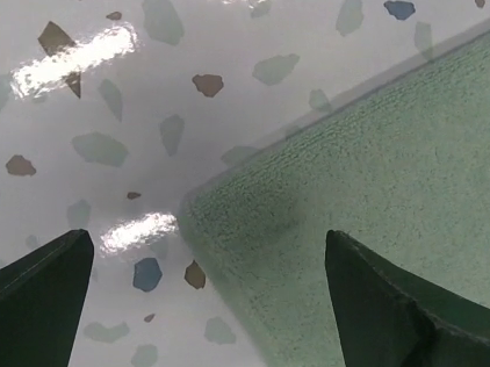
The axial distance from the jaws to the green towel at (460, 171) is 1.4 in.
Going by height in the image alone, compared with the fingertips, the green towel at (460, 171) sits higher.
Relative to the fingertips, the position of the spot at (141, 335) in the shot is lower.
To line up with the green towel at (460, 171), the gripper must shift right.
